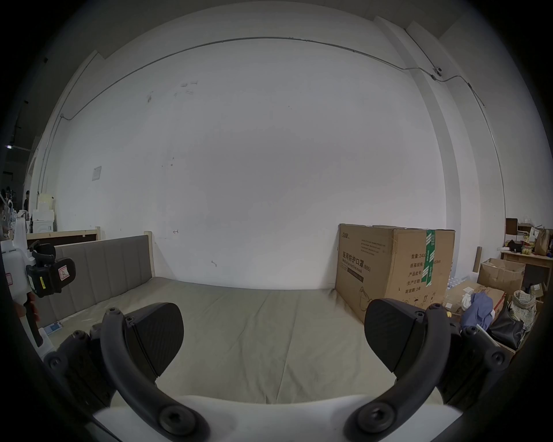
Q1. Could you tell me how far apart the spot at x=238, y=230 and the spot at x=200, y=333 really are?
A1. Approx. 28.5 inches.

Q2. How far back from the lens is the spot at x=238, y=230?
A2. Approx. 45.1 inches.

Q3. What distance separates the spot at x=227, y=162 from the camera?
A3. Approx. 44.8 inches.

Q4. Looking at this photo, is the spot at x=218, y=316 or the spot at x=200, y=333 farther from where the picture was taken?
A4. The spot at x=218, y=316.

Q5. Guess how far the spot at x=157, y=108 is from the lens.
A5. Approx. 43.8 inches.

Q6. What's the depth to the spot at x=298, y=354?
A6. Approx. 19.2 inches.

